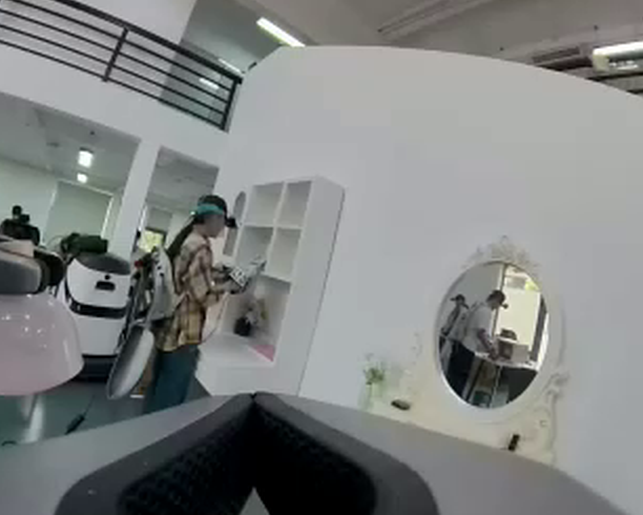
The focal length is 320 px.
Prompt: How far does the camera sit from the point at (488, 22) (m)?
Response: About 4.70 m.

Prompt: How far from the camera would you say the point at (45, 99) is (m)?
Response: About 2.24 m.

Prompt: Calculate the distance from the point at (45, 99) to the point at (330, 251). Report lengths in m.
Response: About 3.24 m.

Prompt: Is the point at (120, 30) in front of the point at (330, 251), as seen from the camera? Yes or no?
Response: No.

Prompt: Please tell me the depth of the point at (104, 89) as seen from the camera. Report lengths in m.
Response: About 2.68 m.

